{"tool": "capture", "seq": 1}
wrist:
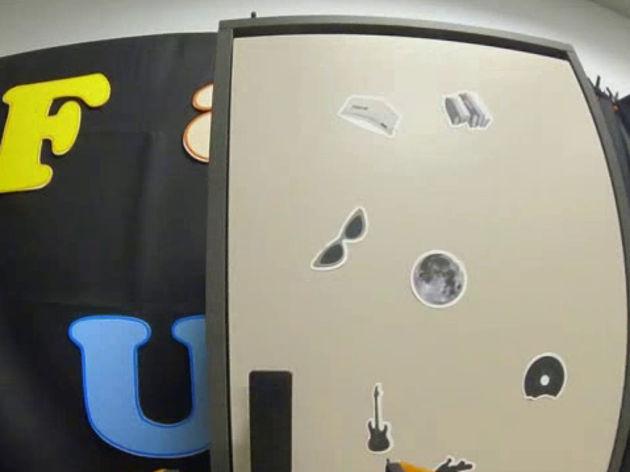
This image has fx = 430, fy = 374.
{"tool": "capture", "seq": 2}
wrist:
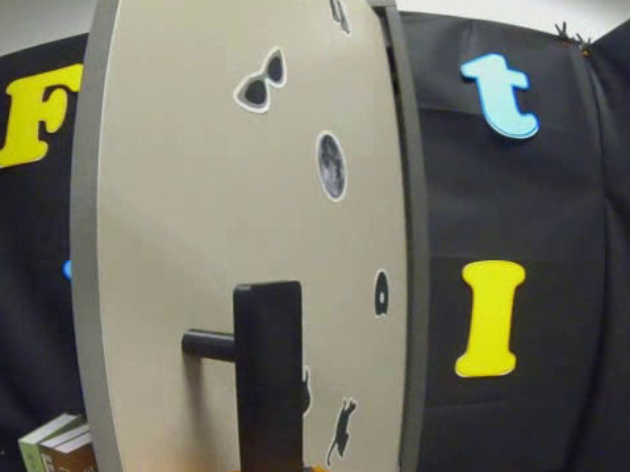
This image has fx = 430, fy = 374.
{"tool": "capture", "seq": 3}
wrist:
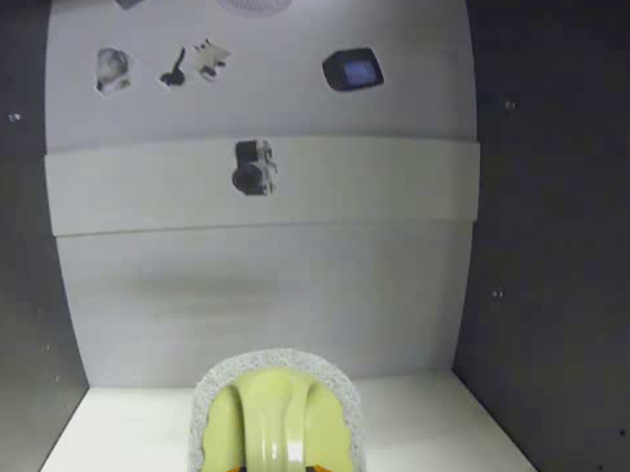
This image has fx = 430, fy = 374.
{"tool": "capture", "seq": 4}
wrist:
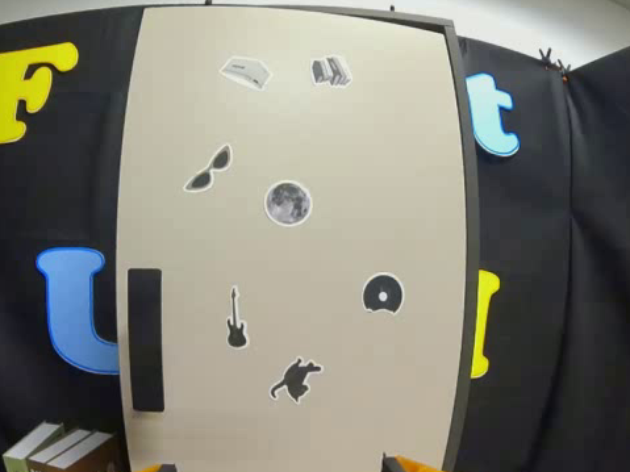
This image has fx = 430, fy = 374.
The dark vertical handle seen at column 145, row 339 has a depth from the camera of 34.1 cm.
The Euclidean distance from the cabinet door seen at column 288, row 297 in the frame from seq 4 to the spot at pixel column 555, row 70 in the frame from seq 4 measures 141.3 cm.
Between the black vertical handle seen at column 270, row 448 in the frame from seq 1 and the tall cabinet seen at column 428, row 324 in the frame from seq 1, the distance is 15.2 cm.
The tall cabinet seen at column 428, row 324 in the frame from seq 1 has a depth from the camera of 29.8 cm.
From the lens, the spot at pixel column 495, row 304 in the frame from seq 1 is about 30.2 cm away.
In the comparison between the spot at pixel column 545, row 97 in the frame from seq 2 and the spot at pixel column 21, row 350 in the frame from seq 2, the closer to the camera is the spot at pixel column 21, row 350 in the frame from seq 2.
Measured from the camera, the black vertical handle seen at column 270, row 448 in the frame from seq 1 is 26.4 cm away.
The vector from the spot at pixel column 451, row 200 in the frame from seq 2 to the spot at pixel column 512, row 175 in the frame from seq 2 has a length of 19.3 cm.
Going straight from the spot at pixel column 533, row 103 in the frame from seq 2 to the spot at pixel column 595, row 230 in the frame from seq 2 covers 42.8 cm.
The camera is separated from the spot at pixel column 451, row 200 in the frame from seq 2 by 100.2 cm.
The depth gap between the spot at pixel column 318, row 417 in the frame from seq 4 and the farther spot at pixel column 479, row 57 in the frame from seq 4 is 78.2 cm.
